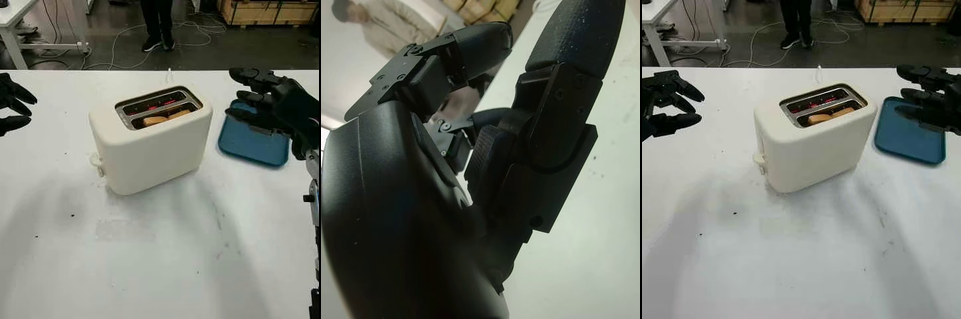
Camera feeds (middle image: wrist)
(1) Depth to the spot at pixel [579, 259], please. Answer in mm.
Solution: 169
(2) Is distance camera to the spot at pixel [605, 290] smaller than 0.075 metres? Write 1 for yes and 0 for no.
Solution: 0
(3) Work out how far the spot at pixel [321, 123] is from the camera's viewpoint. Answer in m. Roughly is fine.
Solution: 2.49
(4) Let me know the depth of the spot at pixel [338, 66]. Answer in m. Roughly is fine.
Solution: 2.21
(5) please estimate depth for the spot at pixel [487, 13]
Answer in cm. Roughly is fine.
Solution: 180
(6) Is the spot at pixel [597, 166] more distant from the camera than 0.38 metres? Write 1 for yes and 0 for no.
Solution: 0
